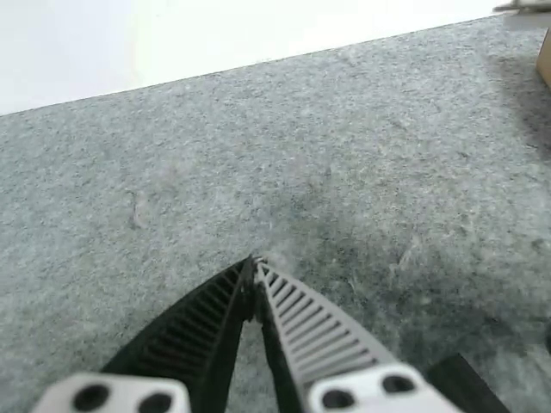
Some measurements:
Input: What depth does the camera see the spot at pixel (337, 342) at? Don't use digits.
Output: nine centimetres
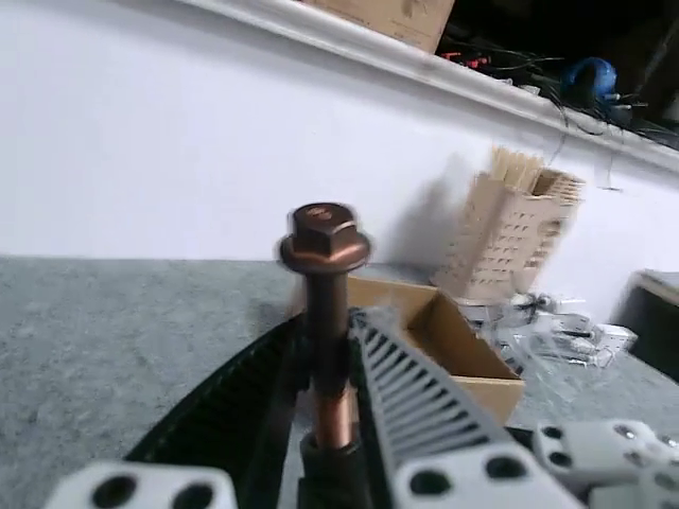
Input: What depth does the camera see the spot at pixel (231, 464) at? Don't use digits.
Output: eight centimetres
